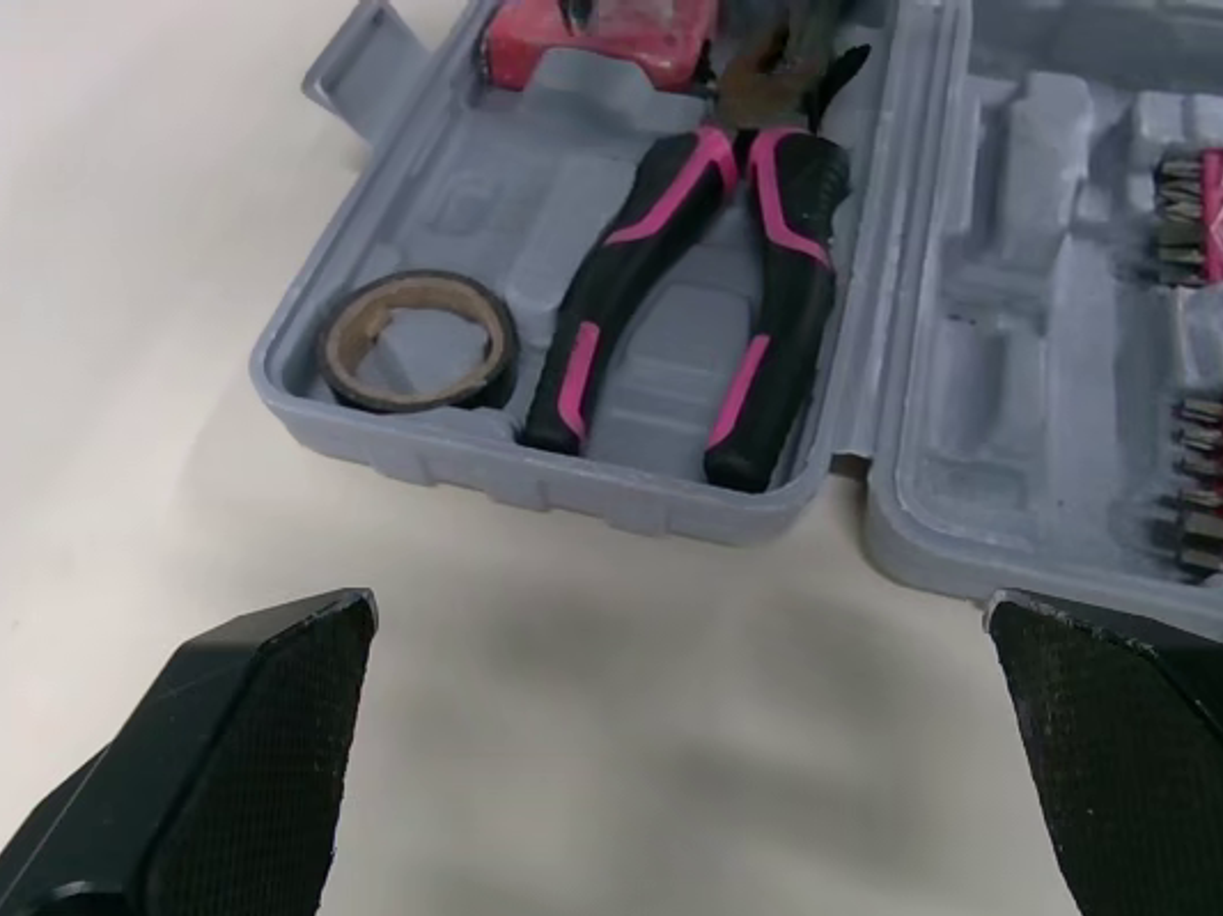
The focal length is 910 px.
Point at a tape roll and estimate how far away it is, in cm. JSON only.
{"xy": [356, 322], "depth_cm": 19.8}
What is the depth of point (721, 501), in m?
0.166
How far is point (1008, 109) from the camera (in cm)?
23.4
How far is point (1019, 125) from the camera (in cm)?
22.7
